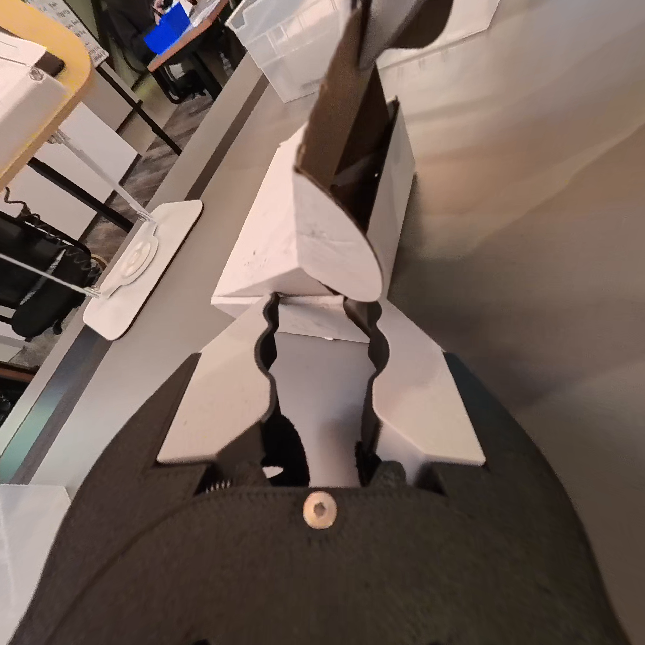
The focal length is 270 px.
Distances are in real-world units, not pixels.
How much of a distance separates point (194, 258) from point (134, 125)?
5.689 m

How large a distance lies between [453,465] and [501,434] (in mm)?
17

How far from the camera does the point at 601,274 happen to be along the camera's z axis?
0.132m

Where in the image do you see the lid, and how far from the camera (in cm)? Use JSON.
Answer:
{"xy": [342, 104], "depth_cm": 8.9}

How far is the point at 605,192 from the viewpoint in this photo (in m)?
0.146

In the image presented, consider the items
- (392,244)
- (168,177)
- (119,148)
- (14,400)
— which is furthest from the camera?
(119,148)

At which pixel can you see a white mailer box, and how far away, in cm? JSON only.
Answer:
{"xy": [265, 241], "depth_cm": 16.5}

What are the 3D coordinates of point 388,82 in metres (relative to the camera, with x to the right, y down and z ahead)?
(0.071, -0.260, 0.293)

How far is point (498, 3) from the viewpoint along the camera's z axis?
25.0cm

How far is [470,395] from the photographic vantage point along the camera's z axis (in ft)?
0.251

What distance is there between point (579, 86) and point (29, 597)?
1.547ft

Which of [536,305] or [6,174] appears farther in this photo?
[6,174]

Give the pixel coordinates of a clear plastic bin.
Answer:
[279, 45]

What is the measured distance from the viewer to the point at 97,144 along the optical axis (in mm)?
3527

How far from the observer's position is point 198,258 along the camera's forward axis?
1.084 feet

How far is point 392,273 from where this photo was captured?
186 millimetres

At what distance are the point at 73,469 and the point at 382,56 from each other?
56.1cm

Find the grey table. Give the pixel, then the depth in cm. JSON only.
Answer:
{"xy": [523, 279], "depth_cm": 14.8}

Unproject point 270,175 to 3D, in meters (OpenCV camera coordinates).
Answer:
(-0.042, -0.118, 0.217)

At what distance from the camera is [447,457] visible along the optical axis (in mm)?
62

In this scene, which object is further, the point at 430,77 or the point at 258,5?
the point at 258,5
